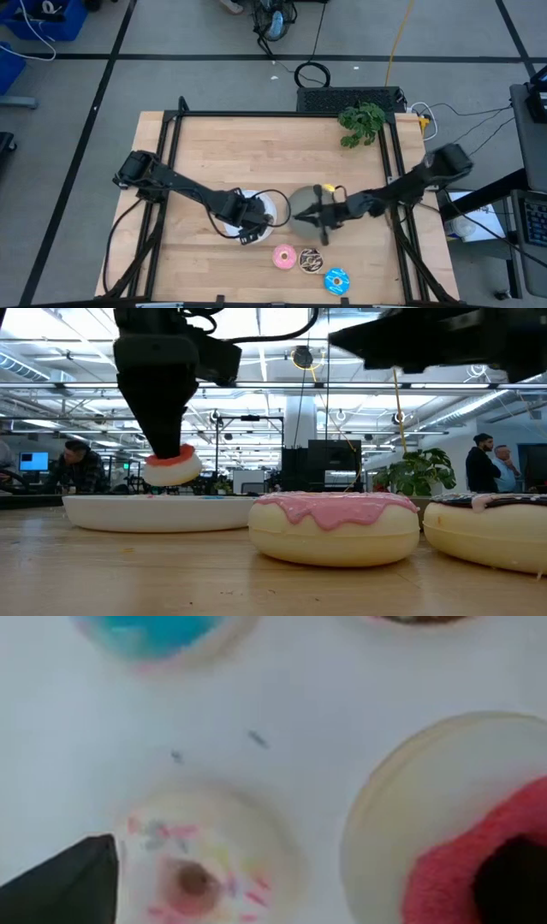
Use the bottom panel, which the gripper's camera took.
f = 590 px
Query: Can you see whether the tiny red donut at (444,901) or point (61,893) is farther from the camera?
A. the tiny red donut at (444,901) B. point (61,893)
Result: A
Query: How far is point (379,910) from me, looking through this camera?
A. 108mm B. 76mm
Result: A
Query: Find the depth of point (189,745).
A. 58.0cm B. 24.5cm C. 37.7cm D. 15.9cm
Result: D
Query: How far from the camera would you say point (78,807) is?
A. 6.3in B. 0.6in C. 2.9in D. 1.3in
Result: A
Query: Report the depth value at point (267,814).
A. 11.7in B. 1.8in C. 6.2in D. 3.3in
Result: C
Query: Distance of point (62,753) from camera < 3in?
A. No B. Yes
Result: A
